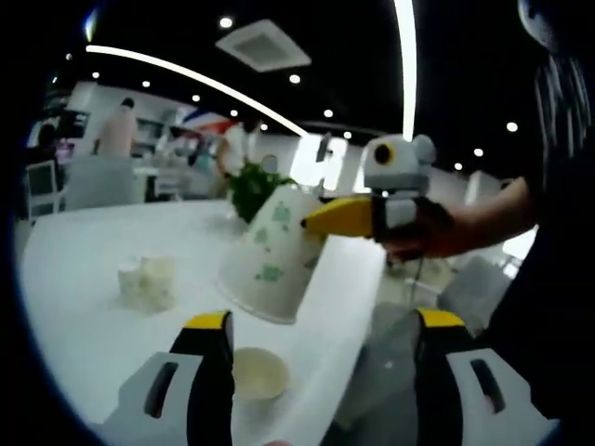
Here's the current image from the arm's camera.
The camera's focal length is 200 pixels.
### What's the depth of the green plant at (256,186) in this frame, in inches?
29.1 inches

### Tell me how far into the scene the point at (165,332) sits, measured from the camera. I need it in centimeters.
23.2 centimeters

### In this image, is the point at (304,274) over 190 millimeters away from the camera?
no

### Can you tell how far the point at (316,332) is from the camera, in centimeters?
37.4 centimeters

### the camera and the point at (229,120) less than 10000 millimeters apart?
yes

